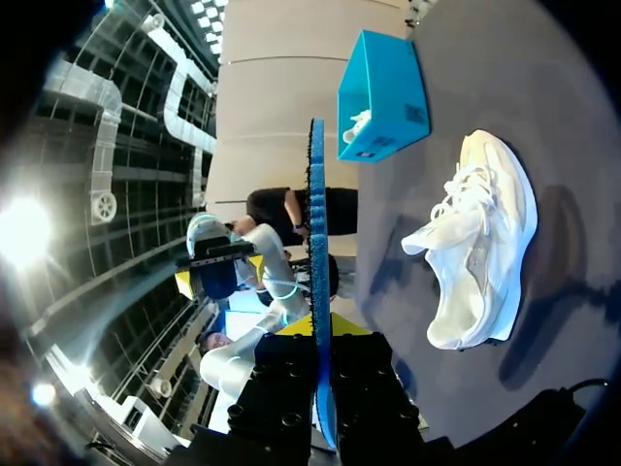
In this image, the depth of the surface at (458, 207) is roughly 191 millimeters.
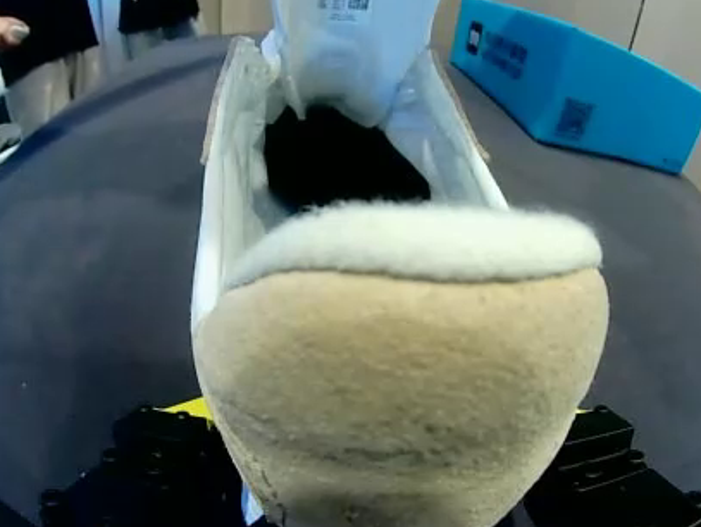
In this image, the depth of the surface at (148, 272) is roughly 179 millimeters.
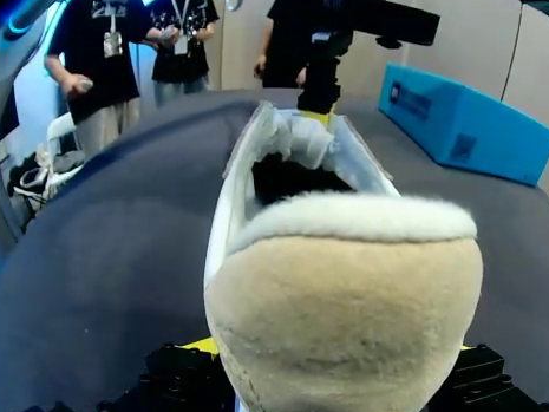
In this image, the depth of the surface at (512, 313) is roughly 117 millimeters.
